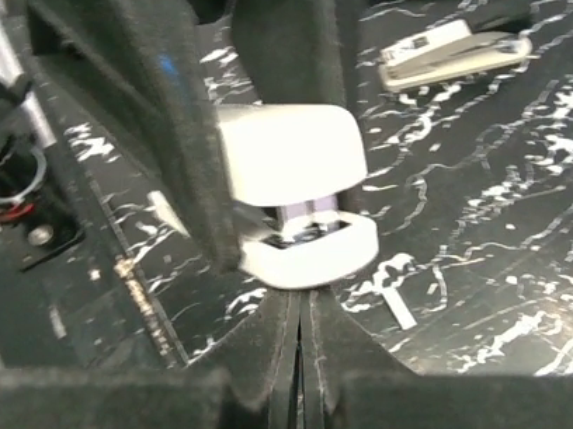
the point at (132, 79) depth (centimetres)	12.6
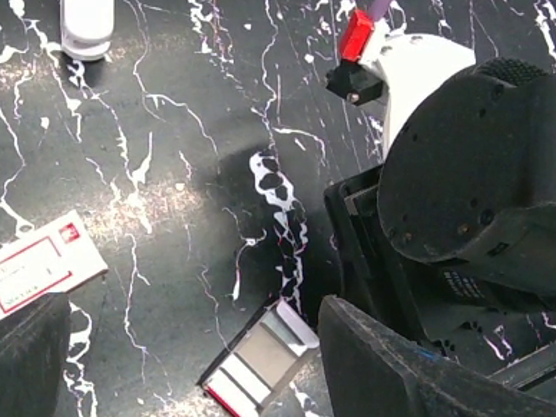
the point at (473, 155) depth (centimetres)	16.0
